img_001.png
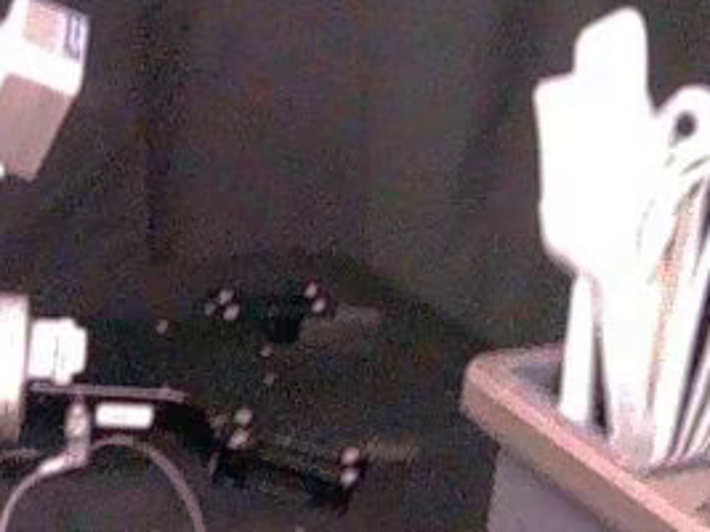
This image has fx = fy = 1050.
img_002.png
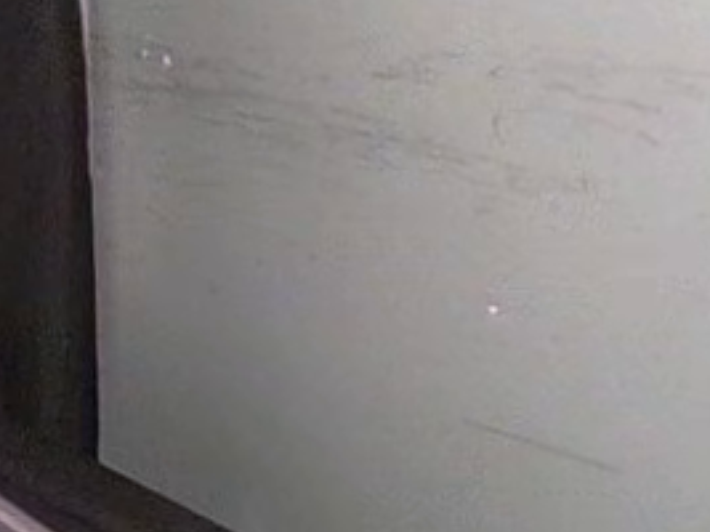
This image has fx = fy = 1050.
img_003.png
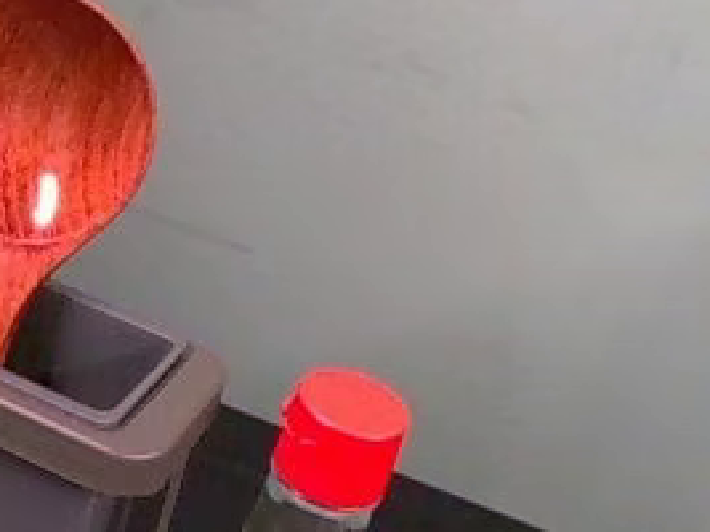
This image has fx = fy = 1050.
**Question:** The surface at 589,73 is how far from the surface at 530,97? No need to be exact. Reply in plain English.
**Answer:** About 4 centimetres, straight-line.

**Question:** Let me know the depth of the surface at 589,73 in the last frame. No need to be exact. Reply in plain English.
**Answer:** Its depth is about 77 centimetres.

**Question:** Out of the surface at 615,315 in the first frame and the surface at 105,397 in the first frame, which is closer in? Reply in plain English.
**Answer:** The surface at 615,315 in the first frame.

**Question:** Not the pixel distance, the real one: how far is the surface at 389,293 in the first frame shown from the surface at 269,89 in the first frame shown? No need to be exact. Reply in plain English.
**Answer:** 19 centimetres or so.

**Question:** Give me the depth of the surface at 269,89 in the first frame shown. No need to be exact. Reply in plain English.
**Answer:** Maybe 85 centimetres.

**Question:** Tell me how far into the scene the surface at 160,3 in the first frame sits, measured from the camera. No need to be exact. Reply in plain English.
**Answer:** The camera is 79 centimetres from the surface at 160,3 in the first frame.

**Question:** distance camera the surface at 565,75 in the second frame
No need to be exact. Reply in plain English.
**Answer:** Close to 71 centimetres.

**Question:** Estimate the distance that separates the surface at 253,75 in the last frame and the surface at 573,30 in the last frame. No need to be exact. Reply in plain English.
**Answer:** Just about 23 centimetres.

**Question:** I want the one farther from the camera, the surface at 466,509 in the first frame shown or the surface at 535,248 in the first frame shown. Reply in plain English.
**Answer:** The surface at 535,248 in the first frame shown is deeper.

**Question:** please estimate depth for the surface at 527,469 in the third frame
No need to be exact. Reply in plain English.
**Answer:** 90 centimetres.

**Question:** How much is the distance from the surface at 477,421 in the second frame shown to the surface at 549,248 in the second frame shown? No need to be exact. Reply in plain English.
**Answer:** About 15 centimetres.

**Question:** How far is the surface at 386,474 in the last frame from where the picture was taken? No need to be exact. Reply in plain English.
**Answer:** Maybe 27 centimetres.

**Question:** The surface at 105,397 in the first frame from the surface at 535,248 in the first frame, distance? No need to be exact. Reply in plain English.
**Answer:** Around 64 centimetres, point to point.

